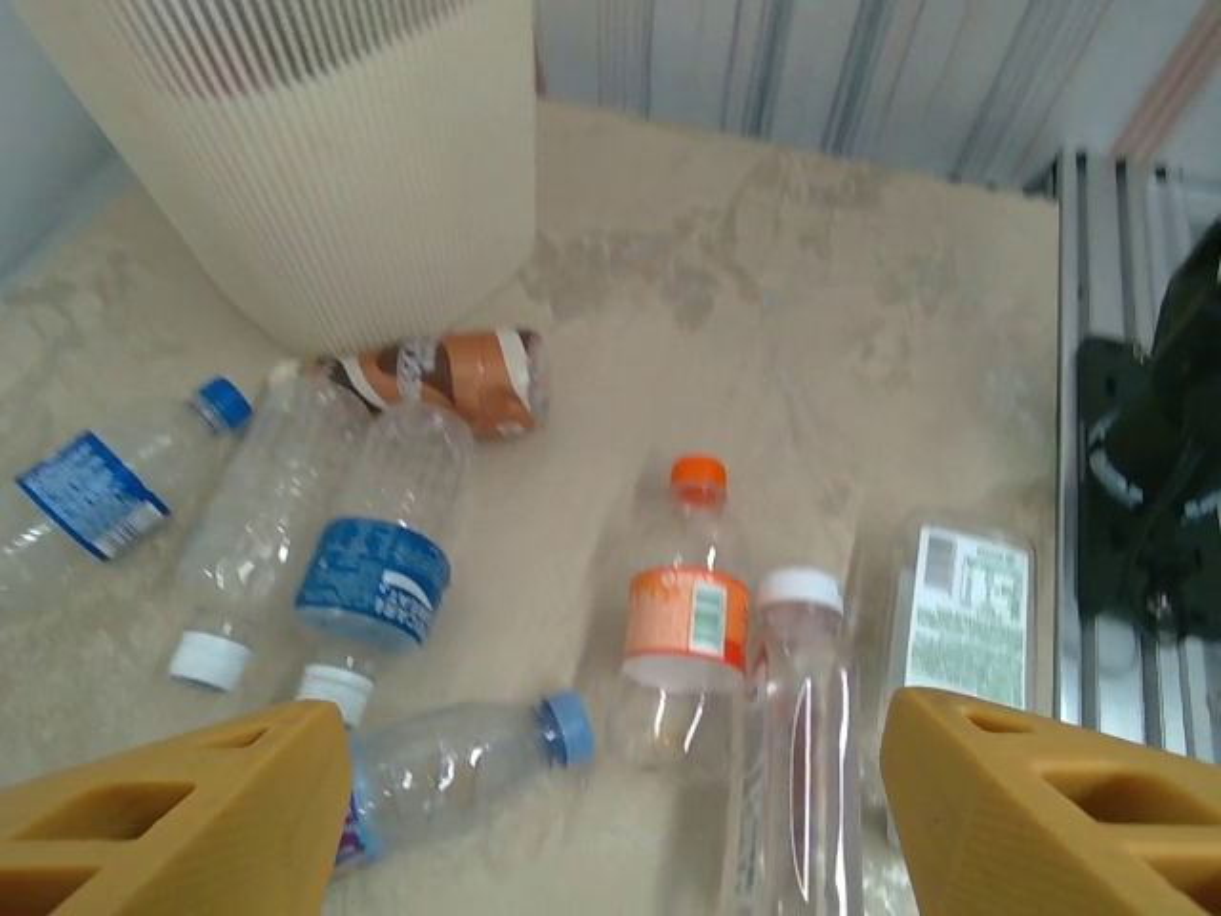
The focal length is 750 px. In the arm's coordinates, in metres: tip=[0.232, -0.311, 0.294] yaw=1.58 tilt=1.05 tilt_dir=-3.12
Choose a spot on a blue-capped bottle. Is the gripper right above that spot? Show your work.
Blue-capped bottle: at (458, 754)
Where the gripper would land: (614, 889)
Error right in the picture ~ -0.068 m
Error up in the picture ~ 0.048 m
Picture right, in the arm's axes = (cos(yaw), sin(yaw)) = (cos(1.58), sin(1.58)) = (-0.009, 1.000)
Picture up, in the arm's axes = (-sin(yaw), cos(yaw)) = (-1.000, -0.009)
Move = error right * picture right + error up * picture up = -0.068 * (-0.009, 1.000) + 0.048 * (-1.000, -0.009) = (-0.047, -0.068) m
Target = tip + move = (0.232, -0.311) + (-0.047, -0.068) = (0.185, -0.379) m
Length of the move = sqrt((-0.047)**2 + (-0.068)**2) = 0.083 m
Lined up (within 0.02 m)? 0.083 >= 0.02, so no
